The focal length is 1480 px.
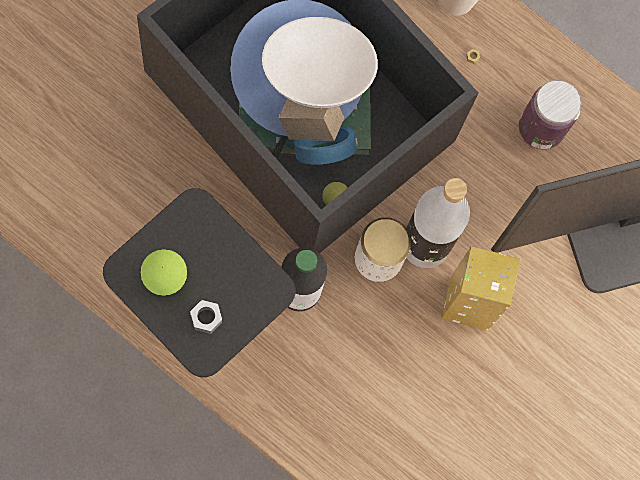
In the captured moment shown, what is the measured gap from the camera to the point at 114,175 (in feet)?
7.471

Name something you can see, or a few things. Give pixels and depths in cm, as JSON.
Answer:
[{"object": "jar", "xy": [550, 114], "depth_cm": 221.7}]

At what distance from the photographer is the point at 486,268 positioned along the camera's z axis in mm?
2083

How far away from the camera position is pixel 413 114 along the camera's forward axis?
233.1 centimetres

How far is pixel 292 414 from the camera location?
7.227 feet

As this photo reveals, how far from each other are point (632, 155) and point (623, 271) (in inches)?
7.60

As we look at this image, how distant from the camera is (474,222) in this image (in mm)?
2296

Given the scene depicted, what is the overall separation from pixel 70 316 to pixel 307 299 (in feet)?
2.996

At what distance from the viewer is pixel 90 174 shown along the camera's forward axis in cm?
227.5

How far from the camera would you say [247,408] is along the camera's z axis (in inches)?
86.64

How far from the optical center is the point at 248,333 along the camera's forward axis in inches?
79.71

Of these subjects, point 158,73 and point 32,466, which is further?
point 32,466

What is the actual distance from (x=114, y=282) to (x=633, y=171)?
2.331 feet

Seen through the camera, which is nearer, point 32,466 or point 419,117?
point 419,117

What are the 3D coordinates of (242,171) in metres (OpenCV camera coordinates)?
(-0.117, -0.103, 2.234)

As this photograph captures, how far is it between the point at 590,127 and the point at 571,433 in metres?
0.487

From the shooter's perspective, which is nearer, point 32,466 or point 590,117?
point 590,117

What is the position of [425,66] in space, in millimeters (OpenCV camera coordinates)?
(155, -255, 2175)
